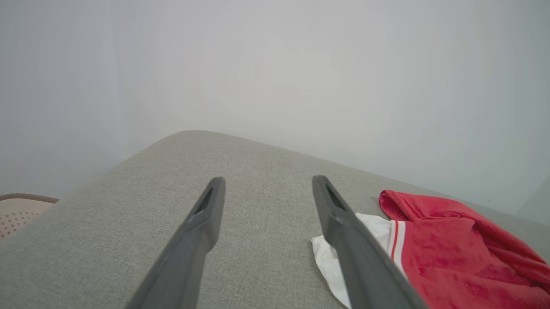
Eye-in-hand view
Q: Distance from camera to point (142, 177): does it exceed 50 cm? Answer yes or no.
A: No.
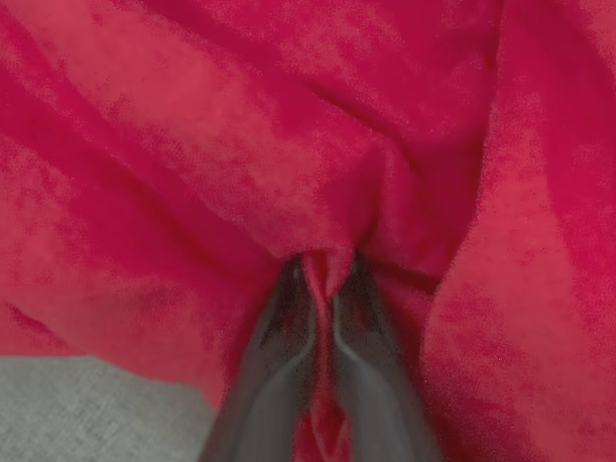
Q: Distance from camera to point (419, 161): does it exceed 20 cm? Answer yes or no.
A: No.
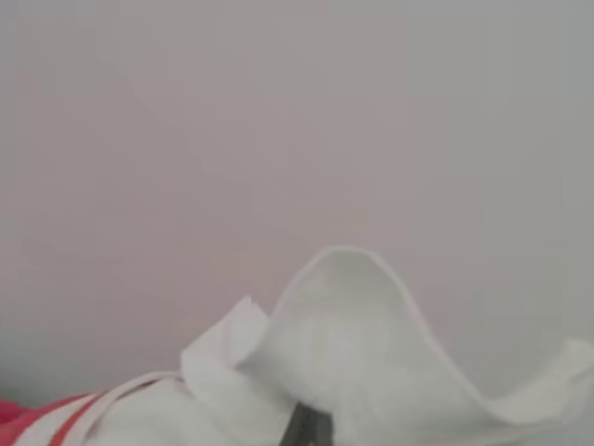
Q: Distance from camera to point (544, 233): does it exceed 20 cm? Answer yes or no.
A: Yes.
